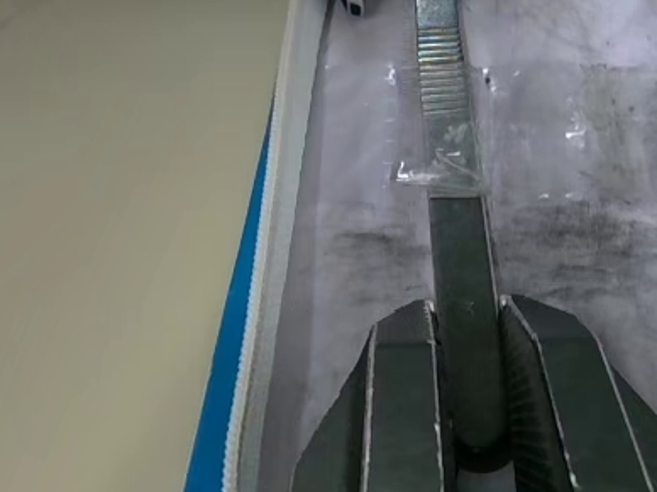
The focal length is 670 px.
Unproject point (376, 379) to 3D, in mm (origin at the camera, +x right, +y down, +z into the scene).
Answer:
(5, 15, 72)

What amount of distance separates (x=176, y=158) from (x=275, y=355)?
4.7 centimetres

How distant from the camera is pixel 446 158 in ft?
0.390

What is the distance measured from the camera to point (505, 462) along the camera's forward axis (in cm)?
8.9

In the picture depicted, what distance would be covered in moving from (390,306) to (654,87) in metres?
0.070

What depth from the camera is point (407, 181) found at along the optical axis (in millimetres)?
117

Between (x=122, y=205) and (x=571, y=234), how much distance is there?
0.264 ft

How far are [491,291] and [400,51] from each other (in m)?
0.057

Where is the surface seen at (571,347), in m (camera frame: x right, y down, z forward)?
(0.030, 0.012, 0.078)

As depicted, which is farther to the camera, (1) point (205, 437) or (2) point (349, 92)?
(2) point (349, 92)

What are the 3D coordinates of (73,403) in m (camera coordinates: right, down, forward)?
(-0.040, 0.025, 0.109)

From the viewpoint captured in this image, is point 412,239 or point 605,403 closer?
point 605,403

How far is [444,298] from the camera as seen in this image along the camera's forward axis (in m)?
0.104

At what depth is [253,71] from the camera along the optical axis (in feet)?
0.463

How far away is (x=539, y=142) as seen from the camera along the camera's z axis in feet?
0.390

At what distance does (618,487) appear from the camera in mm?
57

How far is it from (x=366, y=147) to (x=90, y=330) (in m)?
0.057

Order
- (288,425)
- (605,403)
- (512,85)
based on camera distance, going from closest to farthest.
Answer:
1. (605,403)
2. (288,425)
3. (512,85)

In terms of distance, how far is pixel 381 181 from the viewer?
0.117 metres

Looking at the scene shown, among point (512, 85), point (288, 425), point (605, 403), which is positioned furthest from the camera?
point (512, 85)

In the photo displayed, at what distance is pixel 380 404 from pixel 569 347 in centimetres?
2.6

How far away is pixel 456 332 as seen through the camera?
100 mm

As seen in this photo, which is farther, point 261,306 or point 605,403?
point 261,306
